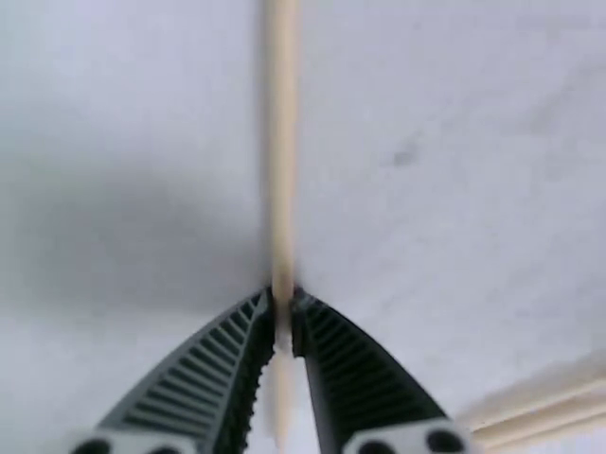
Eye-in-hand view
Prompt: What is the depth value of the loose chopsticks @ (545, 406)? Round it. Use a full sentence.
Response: The loose chopsticks @ (545, 406) sits 16 centimeters from the camera.

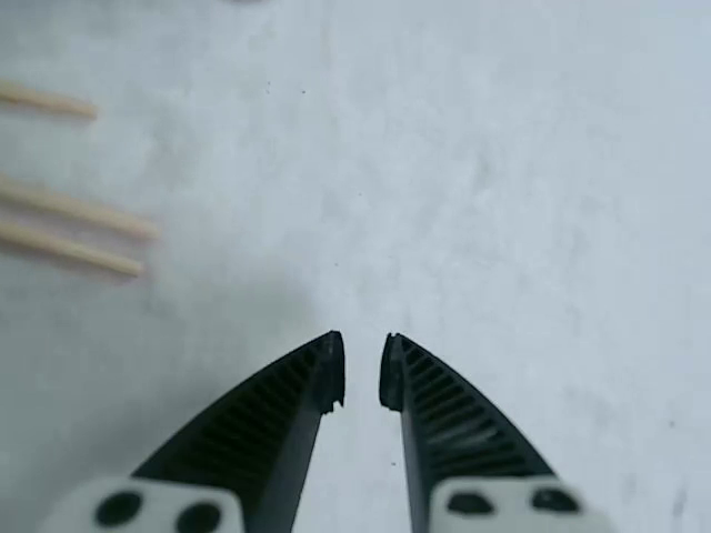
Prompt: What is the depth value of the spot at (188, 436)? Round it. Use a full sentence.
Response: The spot at (188, 436) sits 9 centimeters from the camera.

